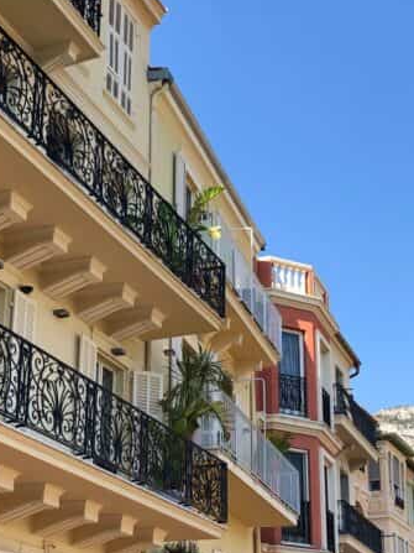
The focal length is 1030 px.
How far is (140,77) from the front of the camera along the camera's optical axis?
62.5 feet

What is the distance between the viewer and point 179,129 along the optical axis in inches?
815

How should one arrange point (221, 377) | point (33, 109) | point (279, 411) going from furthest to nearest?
1. point (279, 411)
2. point (221, 377)
3. point (33, 109)

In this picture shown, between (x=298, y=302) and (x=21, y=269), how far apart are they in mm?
15405

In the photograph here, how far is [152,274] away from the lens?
15.0 m

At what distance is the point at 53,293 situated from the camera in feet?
46.9

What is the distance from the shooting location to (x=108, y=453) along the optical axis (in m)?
12.9

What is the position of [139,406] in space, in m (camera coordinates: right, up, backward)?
(-1.10, -2.10, -16.52)

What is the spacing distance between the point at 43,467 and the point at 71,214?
11.5 ft

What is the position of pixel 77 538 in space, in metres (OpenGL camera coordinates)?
(-1.79, -3.62, -13.87)

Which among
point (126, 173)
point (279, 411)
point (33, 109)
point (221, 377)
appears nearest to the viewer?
point (33, 109)

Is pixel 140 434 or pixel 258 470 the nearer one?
pixel 140 434

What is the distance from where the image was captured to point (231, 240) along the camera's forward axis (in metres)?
22.2

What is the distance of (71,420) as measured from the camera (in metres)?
12.4

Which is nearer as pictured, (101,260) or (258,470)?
(101,260)

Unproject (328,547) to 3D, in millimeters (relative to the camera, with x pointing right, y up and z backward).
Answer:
(3137, -6963, -26085)

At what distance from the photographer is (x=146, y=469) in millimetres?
13853

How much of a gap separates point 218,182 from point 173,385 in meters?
6.20

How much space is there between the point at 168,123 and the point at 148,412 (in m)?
6.37

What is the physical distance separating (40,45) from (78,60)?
59 cm

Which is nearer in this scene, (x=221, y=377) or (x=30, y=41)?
(x=30, y=41)

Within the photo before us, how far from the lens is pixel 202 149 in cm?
2171

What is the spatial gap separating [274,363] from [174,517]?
9528 mm
